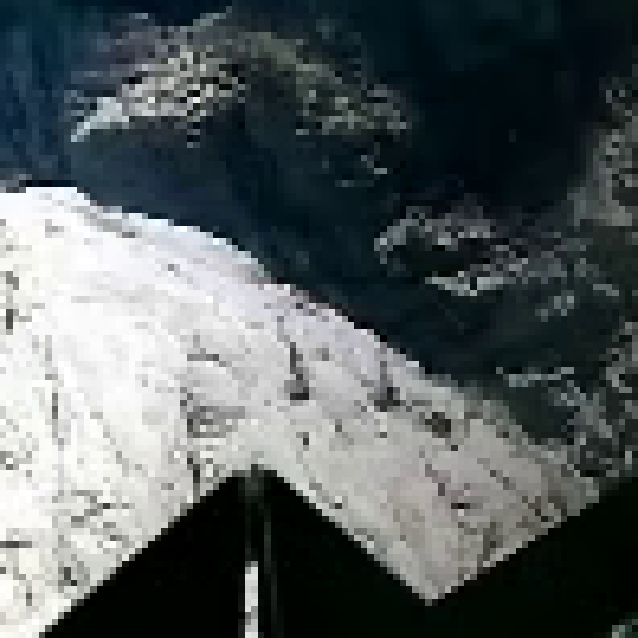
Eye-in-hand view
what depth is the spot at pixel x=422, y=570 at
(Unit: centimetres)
48.4 centimeters

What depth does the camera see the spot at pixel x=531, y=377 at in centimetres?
51.8 centimeters

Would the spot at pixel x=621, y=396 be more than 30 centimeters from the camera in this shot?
Yes

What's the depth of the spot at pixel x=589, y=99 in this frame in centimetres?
54.9 centimeters

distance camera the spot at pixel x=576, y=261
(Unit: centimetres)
53.5 centimeters

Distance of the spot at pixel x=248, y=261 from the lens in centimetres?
47.0 centimeters

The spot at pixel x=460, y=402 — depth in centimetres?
50.1 centimeters

